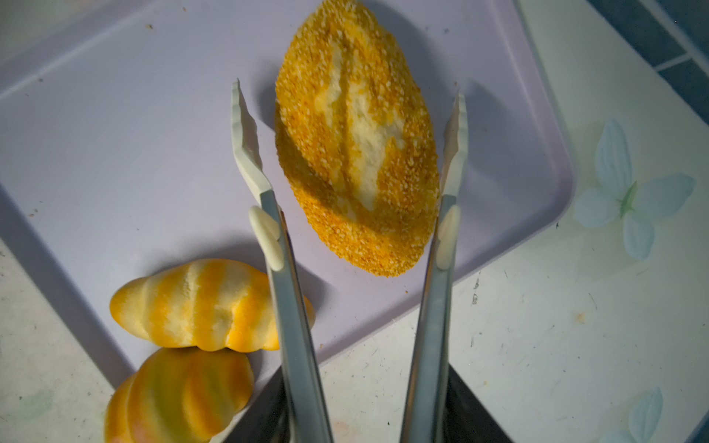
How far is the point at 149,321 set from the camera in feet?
0.508

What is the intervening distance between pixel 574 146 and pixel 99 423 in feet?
1.437

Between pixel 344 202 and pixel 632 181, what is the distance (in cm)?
25.5

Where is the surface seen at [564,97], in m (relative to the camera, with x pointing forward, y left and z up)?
(0.199, -0.163, 0.101)

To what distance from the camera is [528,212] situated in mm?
208

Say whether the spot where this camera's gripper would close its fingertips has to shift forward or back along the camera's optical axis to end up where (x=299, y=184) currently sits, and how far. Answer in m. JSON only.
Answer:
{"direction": "forward", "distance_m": 0.048}

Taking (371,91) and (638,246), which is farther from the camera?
(638,246)

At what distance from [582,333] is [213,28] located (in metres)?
0.375

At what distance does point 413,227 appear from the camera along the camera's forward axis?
14.4cm

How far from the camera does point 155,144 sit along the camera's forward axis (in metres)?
0.174

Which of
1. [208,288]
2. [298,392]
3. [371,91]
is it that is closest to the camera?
[298,392]

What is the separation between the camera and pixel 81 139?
0.170 meters

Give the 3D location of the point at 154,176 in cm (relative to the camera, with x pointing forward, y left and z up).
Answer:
(17.7, 14.6, 3.7)

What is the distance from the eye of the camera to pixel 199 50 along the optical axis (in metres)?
0.169

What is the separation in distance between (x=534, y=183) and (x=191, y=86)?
26.7 cm

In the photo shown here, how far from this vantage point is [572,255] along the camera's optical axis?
217mm

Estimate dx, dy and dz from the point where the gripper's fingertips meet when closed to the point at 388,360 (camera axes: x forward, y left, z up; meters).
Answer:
(0.119, -0.025, -0.052)

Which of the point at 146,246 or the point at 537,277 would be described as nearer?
the point at 146,246

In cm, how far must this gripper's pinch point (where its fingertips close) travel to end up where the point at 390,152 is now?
9.7

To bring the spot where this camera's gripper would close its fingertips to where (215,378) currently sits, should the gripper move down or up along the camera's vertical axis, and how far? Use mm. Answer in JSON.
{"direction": "down", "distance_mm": 42}

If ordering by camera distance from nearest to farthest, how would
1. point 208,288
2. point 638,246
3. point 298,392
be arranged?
point 298,392 < point 208,288 < point 638,246

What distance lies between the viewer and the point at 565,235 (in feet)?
0.704

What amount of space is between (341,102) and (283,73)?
0.036 meters

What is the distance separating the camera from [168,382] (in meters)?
0.156

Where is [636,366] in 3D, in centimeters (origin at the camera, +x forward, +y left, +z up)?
(23.7, -26.3, -12.0)

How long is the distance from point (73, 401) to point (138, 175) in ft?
0.576

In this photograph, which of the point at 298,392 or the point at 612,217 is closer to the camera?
the point at 298,392
